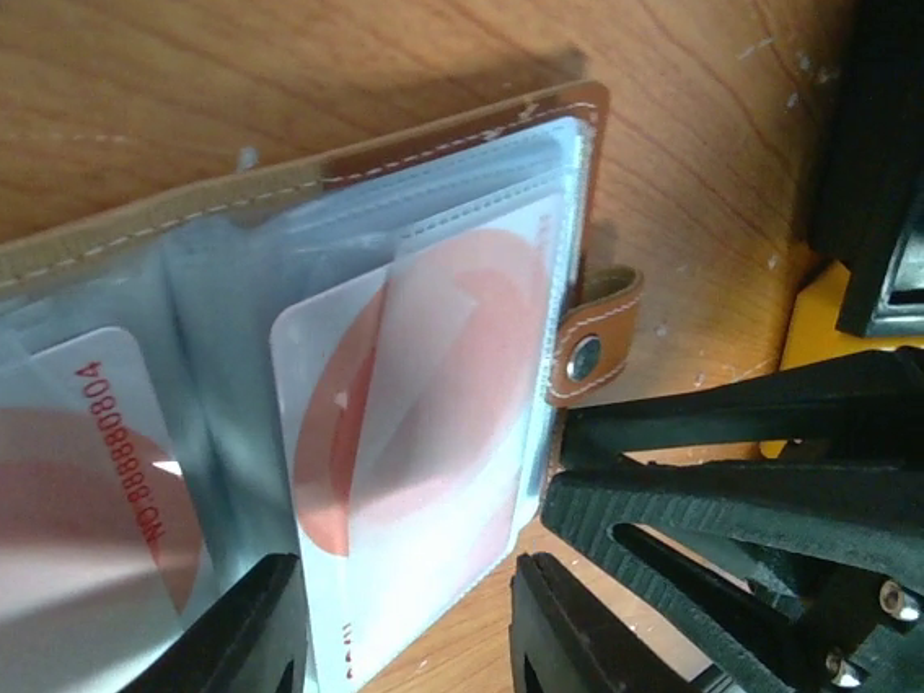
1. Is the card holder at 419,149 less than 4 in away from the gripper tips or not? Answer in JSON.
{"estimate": true}
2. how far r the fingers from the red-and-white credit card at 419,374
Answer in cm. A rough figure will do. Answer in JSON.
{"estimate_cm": 3}
